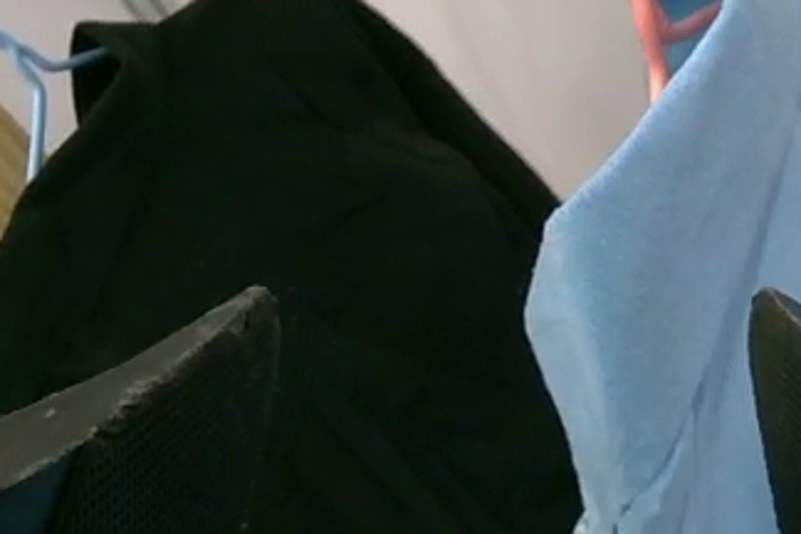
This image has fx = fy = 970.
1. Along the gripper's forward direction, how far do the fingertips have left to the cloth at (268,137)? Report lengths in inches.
8.5 in
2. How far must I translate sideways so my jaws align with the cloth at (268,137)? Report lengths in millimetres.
116 mm to the left
